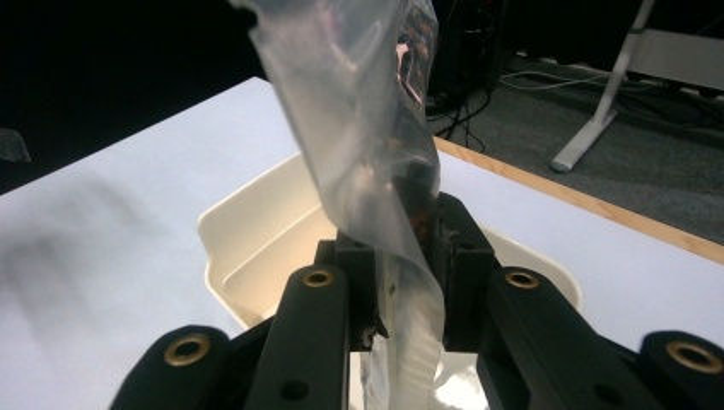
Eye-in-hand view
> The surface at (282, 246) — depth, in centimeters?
29.6 cm
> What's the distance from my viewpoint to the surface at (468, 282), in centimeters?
7.8 cm
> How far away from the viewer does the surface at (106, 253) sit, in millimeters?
374 mm
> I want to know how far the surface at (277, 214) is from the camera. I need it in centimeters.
32.0 cm
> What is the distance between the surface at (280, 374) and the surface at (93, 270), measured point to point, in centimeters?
40.0 cm
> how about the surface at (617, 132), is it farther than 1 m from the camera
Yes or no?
Yes
